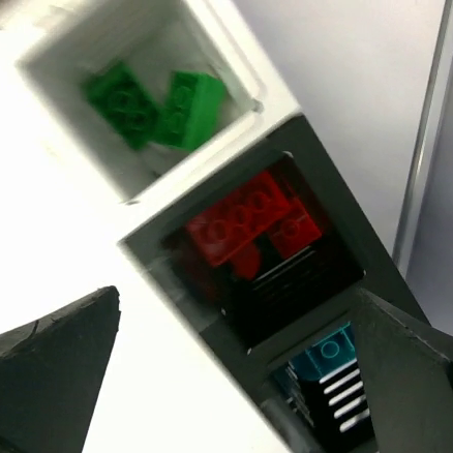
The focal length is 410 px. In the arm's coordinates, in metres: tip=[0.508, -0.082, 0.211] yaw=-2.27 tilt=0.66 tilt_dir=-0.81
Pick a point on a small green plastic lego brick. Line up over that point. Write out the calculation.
Small green plastic lego brick: at (189, 116)
Going straight down, the gripper lands at: (225, 239)
Error right in the image ≈ -0.021 m
Error up in the image ≈ 0.075 m
Image right, in the arm's axes = (cos(yaw), sin(yaw)) = (cos(-2.27), sin(-2.27)) = (-0.644, -0.765)
Image up, in the arm's axes = (-sin(yaw), cos(yaw)) = (0.765, -0.644)
Move = error right * image right + error up * image up = -0.021 * (-0.644, -0.765) + 0.075 * (0.765, -0.644) = (0.071, -0.032) m
Target = tip + move = (0.508, -0.082) + (0.071, -0.032) = (0.579, -0.114) m
Distance to move = sqrt(0.071^2 + (-0.032)^2) = 0.078 m
Lined up to begin with (within 0.02 m)? 0.078 >= 0.02, so no
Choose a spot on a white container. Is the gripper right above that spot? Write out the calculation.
White container: at (159, 36)
Going straight down, the gripper lands at: (225, 239)
Error right in the image ≈ -0.042 m
Error up in the image ≈ 0.127 m
Image right, in the arm's axes = (cos(yaw), sin(yaw)) = (cos(-2.27), sin(-2.27)) = (-0.644, -0.765)
Image up, in the arm's axes = (-sin(yaw), cos(yaw)) = (0.765, -0.644)
Move = error right * image right + error up * image up = -0.042 * (-0.644, -0.765) + 0.127 * (0.765, -0.644) = (0.124, -0.050) m
Target = tip + move = (0.508, -0.082) + (0.124, -0.050) = (0.632, -0.132) m
Distance to move = sqrt(0.124^2 + (-0.050)^2) = 0.134 m
Lined up (within 0.02 m)? 0.134 >= 0.02, so no
